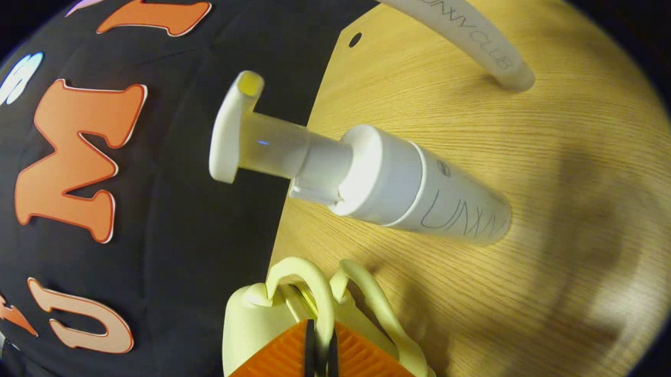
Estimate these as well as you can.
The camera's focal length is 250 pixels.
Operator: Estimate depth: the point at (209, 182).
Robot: 52.6 centimeters
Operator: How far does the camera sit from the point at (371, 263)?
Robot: 29.9 centimeters
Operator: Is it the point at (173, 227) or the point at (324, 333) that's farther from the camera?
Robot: the point at (173, 227)
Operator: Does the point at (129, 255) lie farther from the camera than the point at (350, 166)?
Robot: yes
